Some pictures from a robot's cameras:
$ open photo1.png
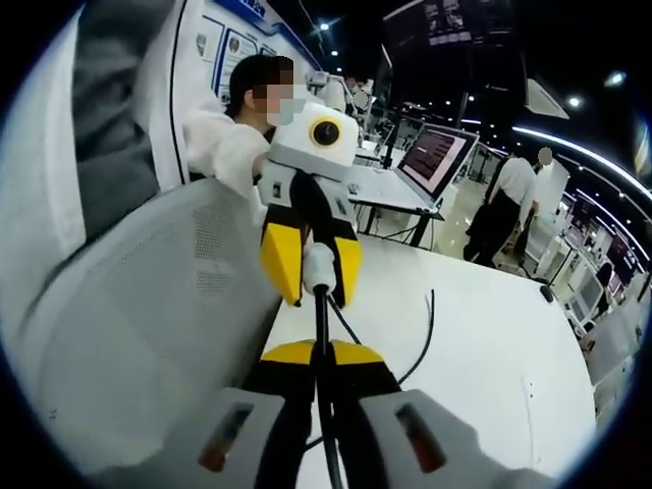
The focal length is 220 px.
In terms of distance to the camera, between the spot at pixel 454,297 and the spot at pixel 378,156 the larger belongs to the spot at pixel 378,156.
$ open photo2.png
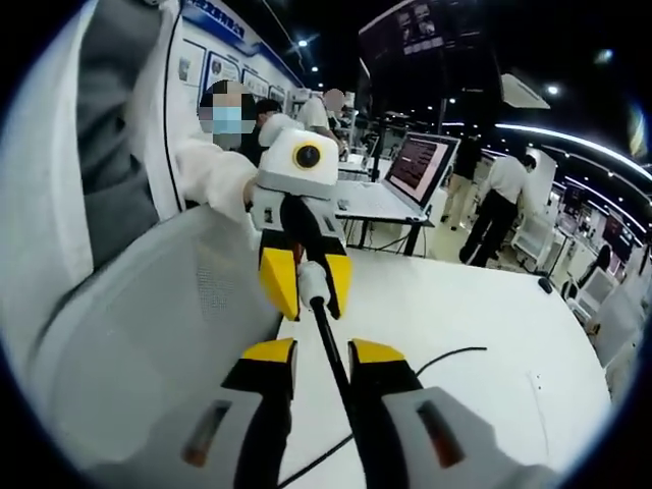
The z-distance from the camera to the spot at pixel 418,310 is 44.3 cm.
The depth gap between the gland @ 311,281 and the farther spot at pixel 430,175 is 39.9 cm.
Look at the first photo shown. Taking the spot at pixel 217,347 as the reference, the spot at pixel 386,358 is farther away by 6.1 cm.
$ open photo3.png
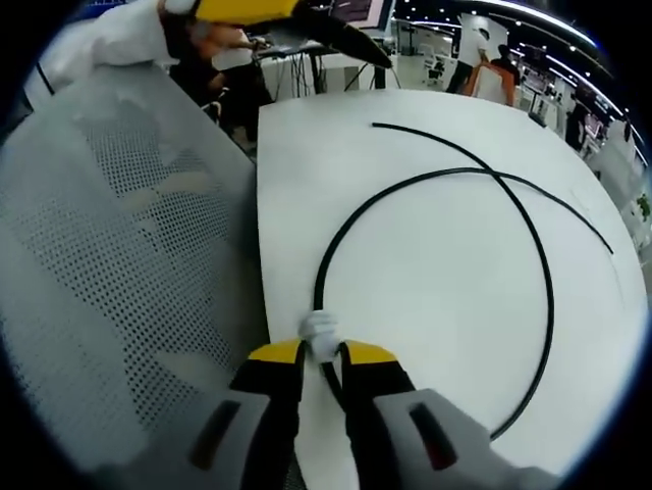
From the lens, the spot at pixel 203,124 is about 19.1 cm away.
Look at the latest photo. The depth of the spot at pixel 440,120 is 30.8 cm.
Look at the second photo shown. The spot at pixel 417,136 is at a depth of 65.3 cm.
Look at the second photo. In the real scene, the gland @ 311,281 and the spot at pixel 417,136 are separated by 75.0 cm, point to point.
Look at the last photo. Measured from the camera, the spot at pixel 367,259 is 15.8 cm away.
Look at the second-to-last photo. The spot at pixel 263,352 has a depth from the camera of 9.2 cm.
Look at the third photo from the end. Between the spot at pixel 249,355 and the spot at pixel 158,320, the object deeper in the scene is the spot at pixel 249,355.
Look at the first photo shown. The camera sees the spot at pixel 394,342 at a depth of 34.1 cm.
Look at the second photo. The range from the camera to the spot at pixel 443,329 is 39.2 cm.
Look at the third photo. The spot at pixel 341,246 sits 16.7 cm from the camera.
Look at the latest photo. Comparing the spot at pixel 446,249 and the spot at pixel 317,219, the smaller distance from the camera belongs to the spot at pixel 446,249.
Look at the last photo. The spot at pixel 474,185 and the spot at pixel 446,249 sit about 11.3 cm from each other.
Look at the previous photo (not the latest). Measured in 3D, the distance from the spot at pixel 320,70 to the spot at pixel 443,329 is 508.6 cm.
